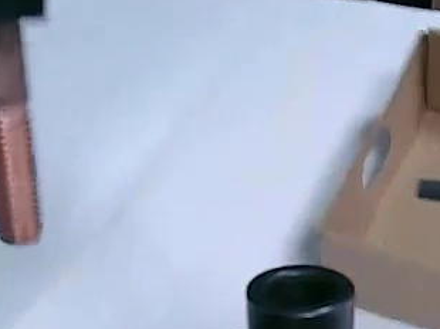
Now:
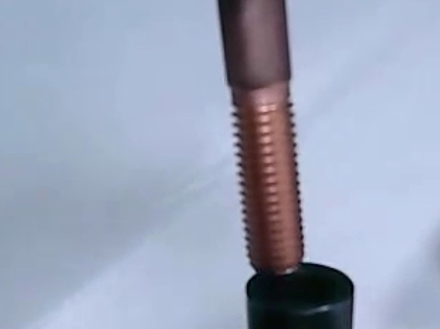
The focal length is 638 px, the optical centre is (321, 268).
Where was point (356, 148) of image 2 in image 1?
[206, 179]
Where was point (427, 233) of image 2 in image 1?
[280, 240]
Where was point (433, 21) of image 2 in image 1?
[250, 54]
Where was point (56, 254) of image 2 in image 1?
out of view
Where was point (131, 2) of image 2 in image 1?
out of view
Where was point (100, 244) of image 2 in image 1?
out of view
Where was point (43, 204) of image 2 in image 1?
out of view
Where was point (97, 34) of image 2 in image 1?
out of view
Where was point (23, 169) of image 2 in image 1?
out of view
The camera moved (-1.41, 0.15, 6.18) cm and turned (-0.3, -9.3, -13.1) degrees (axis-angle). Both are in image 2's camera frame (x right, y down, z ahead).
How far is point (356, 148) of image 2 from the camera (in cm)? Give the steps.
Match in image 1: (206, 179)
Lens distortion: small
With the camera's turn undone = (206, 179) rotated by (0.3, 9.3, 13.1) degrees = (333, 165)
Disparity in x = 333 − 356 = -23 px
Pixels from centre = 333 − 321 = 12 px
Depth = (focal length × move right − pixels from centre × move ahead) / disparity = (638 × (-1.41) − 12 × 6.18) / (-23) = (-899.58 − 74.16) / (-23) = -973.74 / (-23) = 42.3 cm
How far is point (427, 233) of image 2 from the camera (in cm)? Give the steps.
Match in image 1: (280, 240)
Lens distortion: small
With the camera's turn undone = (280, 240) rotated by (0.3, 9.3, 13.1) degrees = (391, 240)
Disparity in x = 391 − 427 = -36 px
Pixels from centre = 391 − 321 = 70 px
Depth = (focal length × move right − pixels from centre × move ahead) / disparity = (638 × (-1.41) − 70 × 6.18) / (-36) = (-899.58 − 432.6) / (-36) = -1332.18 / (-36) = 37.0 cm
